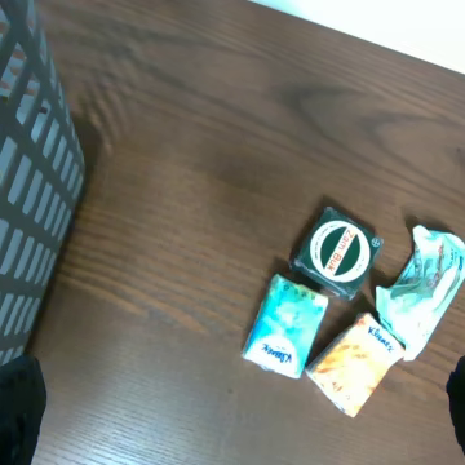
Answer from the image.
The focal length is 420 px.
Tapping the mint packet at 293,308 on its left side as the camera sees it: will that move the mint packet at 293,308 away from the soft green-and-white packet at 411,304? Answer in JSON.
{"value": "no"}

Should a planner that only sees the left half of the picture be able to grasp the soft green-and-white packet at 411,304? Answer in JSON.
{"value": "no"}

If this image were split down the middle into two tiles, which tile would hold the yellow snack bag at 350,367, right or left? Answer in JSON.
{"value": "right"}

